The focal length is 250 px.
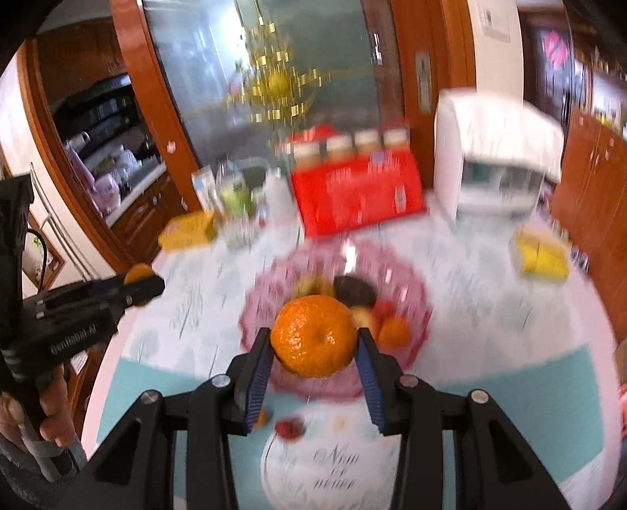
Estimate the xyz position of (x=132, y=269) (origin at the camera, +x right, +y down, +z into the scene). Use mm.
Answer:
(-147, 10, 160)

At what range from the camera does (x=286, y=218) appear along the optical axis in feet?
2.018

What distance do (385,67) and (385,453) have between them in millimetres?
738

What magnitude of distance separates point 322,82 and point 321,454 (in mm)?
720

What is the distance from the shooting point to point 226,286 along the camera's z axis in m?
0.496

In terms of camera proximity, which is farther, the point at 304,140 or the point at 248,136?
the point at 248,136

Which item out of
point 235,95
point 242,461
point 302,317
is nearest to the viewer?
point 302,317

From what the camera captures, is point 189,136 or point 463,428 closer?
point 463,428

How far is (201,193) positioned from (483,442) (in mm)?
774

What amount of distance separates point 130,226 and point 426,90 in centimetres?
157.9

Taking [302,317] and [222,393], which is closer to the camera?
[222,393]

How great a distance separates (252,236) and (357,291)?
13.06 inches

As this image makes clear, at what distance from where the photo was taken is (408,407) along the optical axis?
6.5 cm

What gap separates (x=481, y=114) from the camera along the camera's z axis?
30.9cm

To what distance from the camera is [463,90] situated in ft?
1.328

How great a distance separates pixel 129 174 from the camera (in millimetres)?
1218

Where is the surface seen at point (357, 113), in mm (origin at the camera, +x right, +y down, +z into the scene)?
(111, -362, 549)

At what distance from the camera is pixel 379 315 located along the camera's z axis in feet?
1.076

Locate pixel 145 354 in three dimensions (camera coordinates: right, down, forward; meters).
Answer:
(-0.353, 0.203, 0.397)

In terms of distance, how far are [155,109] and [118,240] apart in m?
0.869

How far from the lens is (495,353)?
28.3 cm

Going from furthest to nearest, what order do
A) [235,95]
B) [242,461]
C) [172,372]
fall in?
[235,95] > [172,372] > [242,461]

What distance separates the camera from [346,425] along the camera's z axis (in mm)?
269
